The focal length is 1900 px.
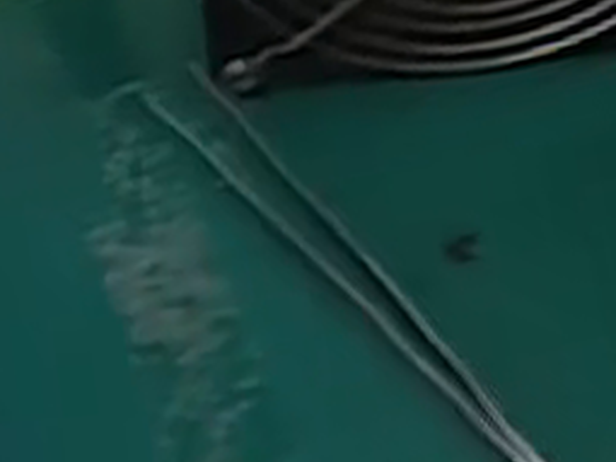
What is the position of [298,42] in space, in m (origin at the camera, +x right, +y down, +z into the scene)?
(-0.002, -0.041, 0.414)

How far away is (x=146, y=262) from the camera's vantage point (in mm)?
406

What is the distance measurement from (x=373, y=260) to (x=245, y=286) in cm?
2.8

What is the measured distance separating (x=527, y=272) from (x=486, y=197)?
2.1 cm

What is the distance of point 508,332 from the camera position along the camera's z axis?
15.60 inches

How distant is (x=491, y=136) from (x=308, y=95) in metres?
0.04

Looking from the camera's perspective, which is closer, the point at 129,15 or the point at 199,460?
the point at 199,460

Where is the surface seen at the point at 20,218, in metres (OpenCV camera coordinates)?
(-0.062, -0.003, 0.412)

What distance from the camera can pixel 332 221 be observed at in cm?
40.8

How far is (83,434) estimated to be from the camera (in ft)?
1.26

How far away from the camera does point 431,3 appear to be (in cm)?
41.0

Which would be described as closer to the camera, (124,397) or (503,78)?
(124,397)

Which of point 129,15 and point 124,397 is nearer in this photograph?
point 124,397

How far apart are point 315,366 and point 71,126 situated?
0.268 feet

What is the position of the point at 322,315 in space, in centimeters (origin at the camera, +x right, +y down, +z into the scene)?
(0.3, 1.8, 39.4)

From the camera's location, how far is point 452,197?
16.31 inches

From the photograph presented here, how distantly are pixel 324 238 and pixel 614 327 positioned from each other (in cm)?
6.4

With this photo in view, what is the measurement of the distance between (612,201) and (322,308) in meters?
0.07

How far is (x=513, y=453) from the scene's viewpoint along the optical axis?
1.229 feet

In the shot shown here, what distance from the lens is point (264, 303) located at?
1.303ft

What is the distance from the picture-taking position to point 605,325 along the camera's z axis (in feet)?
1.31
